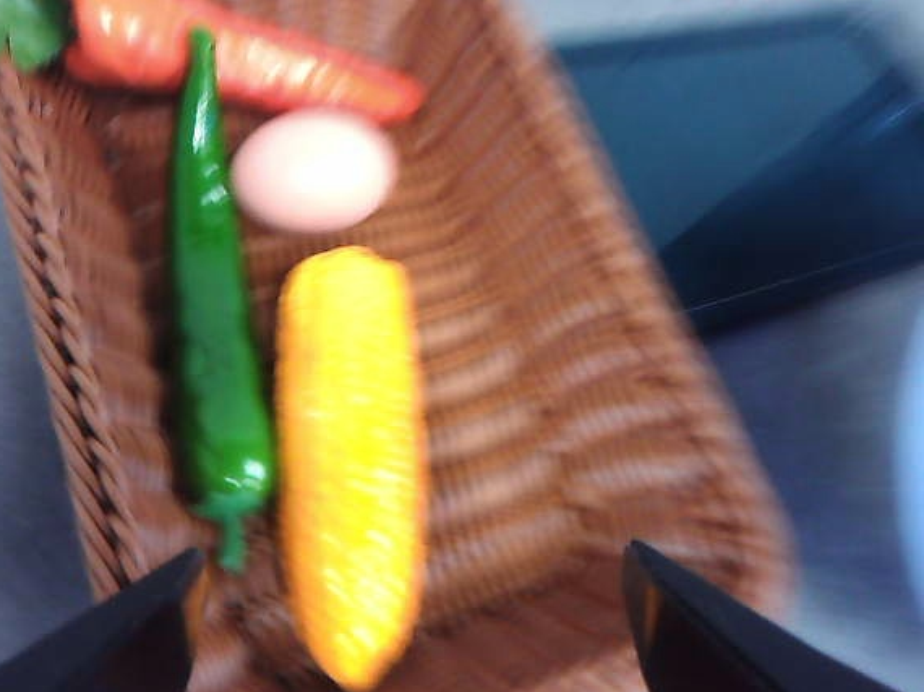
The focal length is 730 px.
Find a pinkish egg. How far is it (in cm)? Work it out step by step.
Pixel: (313, 169)
Edge pixels: (314, 109), (314, 232)
Span in the image = 232 - 109 = 123 px
Actual span: about 4.6 cm
Distance from the camera = focal length * actual span / span in the image = 730 * 4.6 / 123 = 27.3 cm
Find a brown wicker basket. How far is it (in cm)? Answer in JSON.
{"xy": [568, 405], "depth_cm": 28.5}
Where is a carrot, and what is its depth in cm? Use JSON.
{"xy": [242, 57], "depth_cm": 27.7}
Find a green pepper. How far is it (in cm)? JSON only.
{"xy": [219, 371], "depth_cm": 24.1}
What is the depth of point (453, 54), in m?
0.32
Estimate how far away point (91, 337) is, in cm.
21.5
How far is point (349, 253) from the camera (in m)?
0.26
